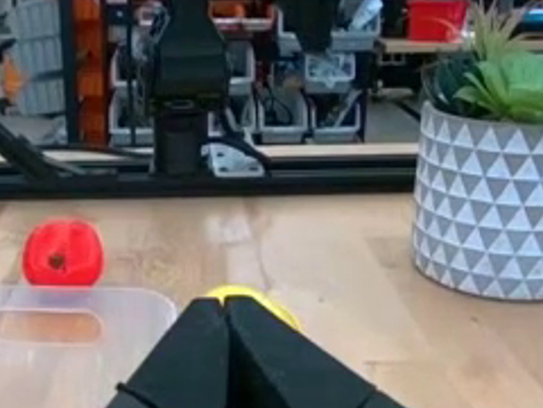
Seen from the camera, which is farther off, point (x=26, y=89) or point (x=213, y=175)? Tell me briefly.
The more distant is point (x=26, y=89).

Seen from the camera, which is farther off, point (x=134, y=359) or point (x=512, y=57)? Tell me briefly.
The more distant is point (x=512, y=57).

Seen from the camera, which is farther off, point (x=399, y=375) or point (x=240, y=255)? Tell me briefly.
The more distant is point (x=240, y=255).

How far does the camera sit from point (x=460, y=159)? Report lengths in cm. Tell me briefly.
Estimated at 52.7 cm.

If you stretched a string from point (x=399, y=375) straight to point (x=213, y=175), how long would it be? Report lengths in cm. Tell me briefly.
Approximately 35.4 cm.

